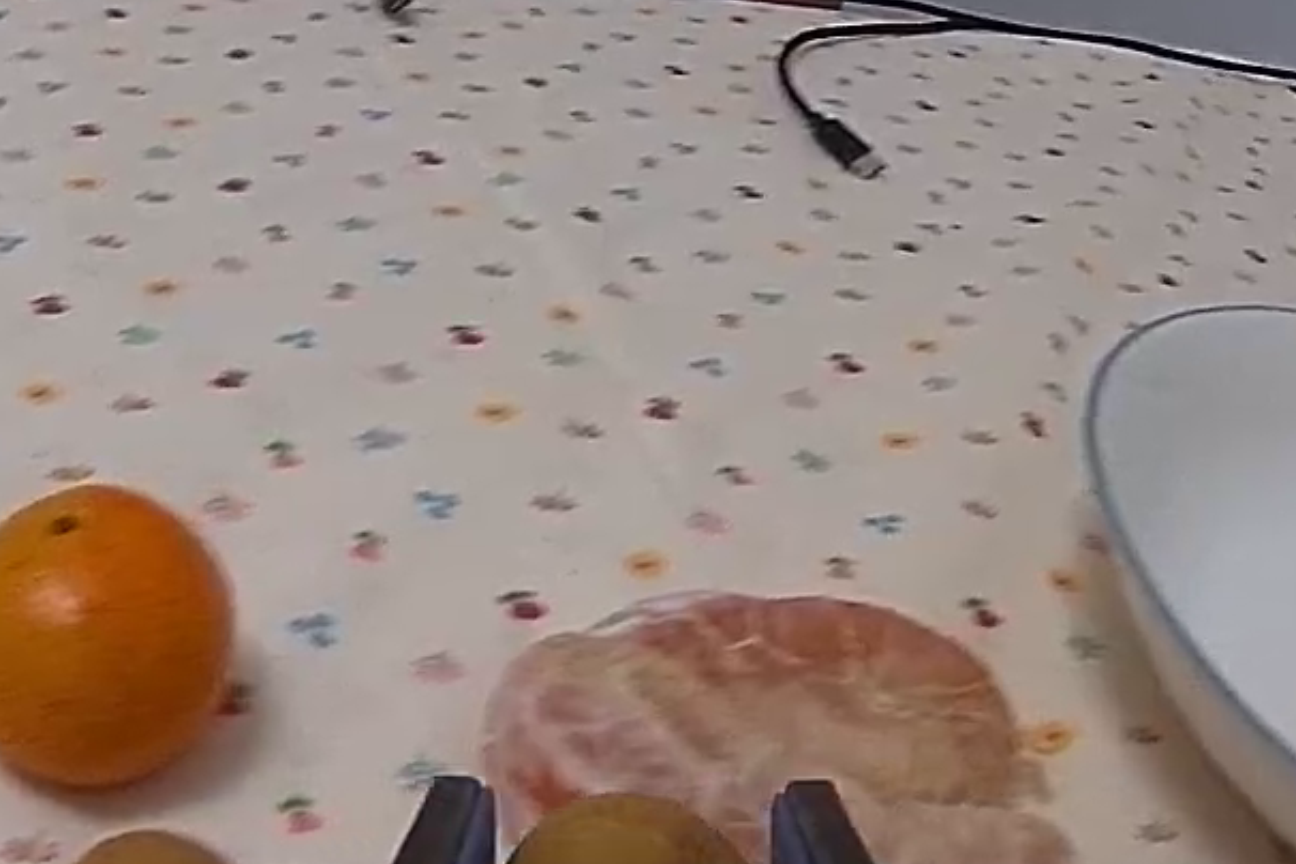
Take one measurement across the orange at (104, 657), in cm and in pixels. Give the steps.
True span ≈ 4.1 cm
Opposite edges: (9, 515), (172, 759)
Apparent span = √((172 − 9)² + (759 − 515)²) = 293 px
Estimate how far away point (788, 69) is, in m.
0.507
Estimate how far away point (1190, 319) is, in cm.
33.3
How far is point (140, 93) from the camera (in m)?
0.409
